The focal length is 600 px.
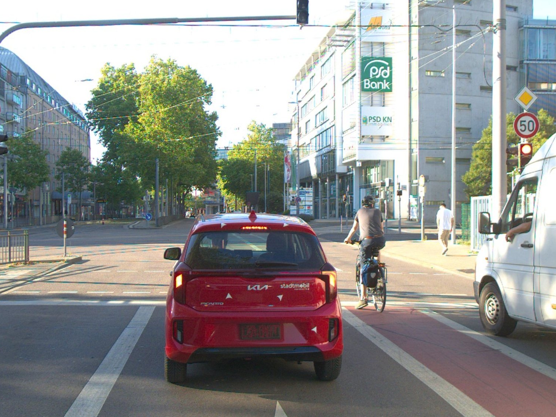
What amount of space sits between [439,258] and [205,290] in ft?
51.7

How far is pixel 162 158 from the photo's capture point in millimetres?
63078

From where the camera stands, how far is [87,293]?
10903 mm

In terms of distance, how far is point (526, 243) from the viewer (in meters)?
7.28

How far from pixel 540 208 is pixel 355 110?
61568 millimetres

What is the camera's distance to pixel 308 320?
508 cm

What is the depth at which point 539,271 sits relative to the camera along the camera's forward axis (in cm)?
693

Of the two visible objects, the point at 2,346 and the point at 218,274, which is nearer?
the point at 218,274

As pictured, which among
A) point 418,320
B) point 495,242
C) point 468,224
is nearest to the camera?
point 495,242

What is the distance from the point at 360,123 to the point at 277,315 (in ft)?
207

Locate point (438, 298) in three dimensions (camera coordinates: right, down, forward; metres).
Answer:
(2.96, 1.59, 11.14)

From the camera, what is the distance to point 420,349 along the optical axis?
22.6 feet

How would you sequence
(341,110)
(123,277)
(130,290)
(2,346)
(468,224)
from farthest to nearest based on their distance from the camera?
(341,110)
(468,224)
(123,277)
(130,290)
(2,346)

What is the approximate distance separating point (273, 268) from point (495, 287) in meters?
4.18

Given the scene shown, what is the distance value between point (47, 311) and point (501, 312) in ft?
21.5

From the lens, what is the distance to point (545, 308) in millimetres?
6792

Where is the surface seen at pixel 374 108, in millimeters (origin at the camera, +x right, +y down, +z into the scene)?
(10670, -10633, 66789)

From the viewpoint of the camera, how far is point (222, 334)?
5.02m

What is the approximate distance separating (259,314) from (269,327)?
0.13 m

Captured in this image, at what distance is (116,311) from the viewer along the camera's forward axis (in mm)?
9187

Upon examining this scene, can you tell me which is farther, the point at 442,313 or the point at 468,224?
the point at 468,224

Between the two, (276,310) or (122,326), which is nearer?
(276,310)

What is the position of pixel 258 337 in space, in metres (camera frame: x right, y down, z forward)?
(-0.16, 1.02, 4.96)
